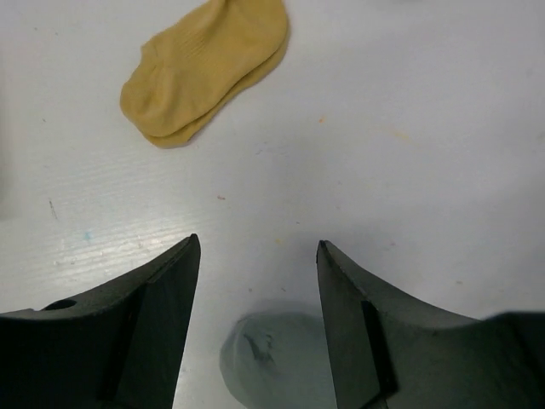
**Question:** What distance separates the surface at x=242, y=308 from the camera? Use cm.
**Answer:** Maybe 25.4 cm.

**Question:** What's the range from the camera to the surface at x=442, y=100? Use cm.
**Answer:** Roughly 29.7 cm from the viewpoint.

**Question:** How far does the surface at x=442, y=100 sit from the surface at x=242, y=308? Use cm.
**Answer:** I'd say 25.0 cm.

**Question:** How far off is the surface at x=346, y=65 from the surface at x=155, y=173? Use cm.
**Answer:** Approximately 18.6 cm.

**Question:** Distance of the surface at x=155, y=173 from the lens? Use cm.
**Answer:** About 25.8 cm from the camera.

**Question:** Is the surface at x=457, y=147 located more distant from the camera compared to the surface at x=49, y=133? Return a boolean.
**Answer:** true

